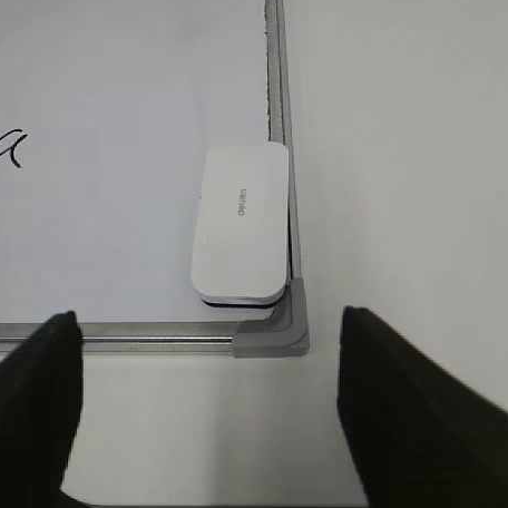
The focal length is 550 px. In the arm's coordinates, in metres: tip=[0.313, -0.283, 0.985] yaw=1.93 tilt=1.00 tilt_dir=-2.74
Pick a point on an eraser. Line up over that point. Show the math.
Eraser: at (241, 222)
Where the gripper would land: (229, 491)
Gap right in the image ≈ 0.015 m
Gap up in the image ≈ 0.170 m
Image right, in the arm's axes = (cos(yaw), sin(yaw)) = (cos(1.93), sin(1.93)) = (-0.352, 0.936)
Image up, in the arm's axes = (-sin(yaw), cos(yaw)) = (-0.936, -0.352)
Move = gap right × image right + gap up × image up = 0.015 × (-0.352, 0.936) + 0.170 × (-0.936, -0.352) = (-0.164, -0.046) m
New position = tip + move = (0.313, -0.283) + (-0.164, -0.046) = (0.149, -0.329) m
Length of the move = √((-0.164)² + (-0.046)²) = 0.170 m
Lined up before the move (within 0.02 m)? 0.170 ≥ 0.02, so no
